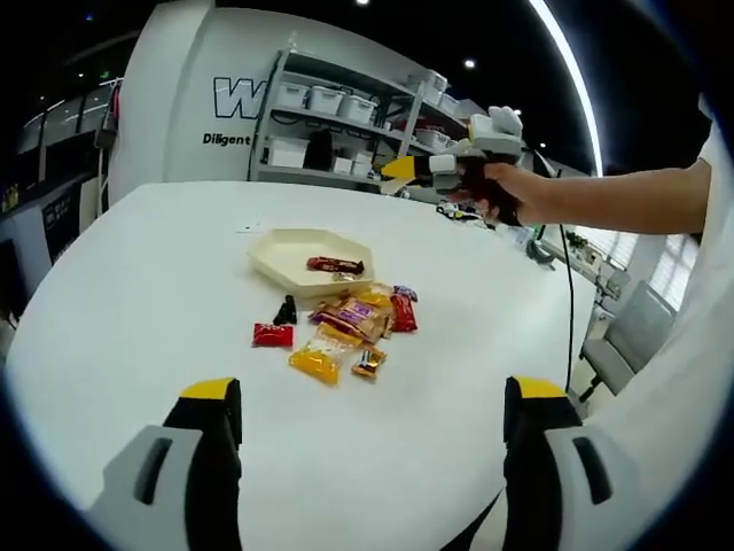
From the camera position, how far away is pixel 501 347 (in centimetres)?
34.0

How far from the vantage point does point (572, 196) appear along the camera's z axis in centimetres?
20.3

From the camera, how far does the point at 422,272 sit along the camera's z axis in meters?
0.515

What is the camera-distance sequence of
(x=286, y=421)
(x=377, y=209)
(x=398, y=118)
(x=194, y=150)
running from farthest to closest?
(x=398, y=118), (x=194, y=150), (x=377, y=209), (x=286, y=421)

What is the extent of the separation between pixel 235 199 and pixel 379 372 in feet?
2.268

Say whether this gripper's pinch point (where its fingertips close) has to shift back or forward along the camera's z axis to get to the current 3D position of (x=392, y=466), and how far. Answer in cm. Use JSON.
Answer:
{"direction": "forward", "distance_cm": 3.0}

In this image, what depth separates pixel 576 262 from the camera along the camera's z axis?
2.628 meters

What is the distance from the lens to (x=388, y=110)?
8.603 feet

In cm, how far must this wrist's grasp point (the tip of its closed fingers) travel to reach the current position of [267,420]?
11.7

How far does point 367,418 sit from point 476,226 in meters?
1.358

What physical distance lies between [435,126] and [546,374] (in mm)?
3586

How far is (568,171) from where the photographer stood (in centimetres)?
380.4

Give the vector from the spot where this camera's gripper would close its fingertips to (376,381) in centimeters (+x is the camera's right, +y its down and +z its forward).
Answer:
(0.8, 6.0, 11.2)

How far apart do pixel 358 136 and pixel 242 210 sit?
2.584 meters

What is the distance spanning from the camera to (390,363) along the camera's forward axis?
26.5cm

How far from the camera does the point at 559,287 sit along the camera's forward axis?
0.769m

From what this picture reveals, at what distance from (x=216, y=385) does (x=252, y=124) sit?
2.746 metres

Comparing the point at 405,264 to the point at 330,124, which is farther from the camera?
the point at 330,124

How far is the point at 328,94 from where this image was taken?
1.706m

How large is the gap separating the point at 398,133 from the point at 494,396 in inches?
102.23

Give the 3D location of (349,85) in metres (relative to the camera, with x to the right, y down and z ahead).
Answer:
(-0.259, -2.190, 2.160)

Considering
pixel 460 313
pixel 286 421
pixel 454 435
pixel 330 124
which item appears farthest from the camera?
pixel 330 124

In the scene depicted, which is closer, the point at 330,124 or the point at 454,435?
the point at 454,435

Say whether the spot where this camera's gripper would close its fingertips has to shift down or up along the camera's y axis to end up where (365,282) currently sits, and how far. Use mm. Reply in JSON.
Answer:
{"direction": "up", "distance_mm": 40}

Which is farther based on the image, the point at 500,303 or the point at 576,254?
the point at 576,254

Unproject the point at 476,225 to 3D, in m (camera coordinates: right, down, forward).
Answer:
(0.632, -0.302, 1.347)

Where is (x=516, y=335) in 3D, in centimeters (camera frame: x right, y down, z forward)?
(26.5, 11.0, 37.8)
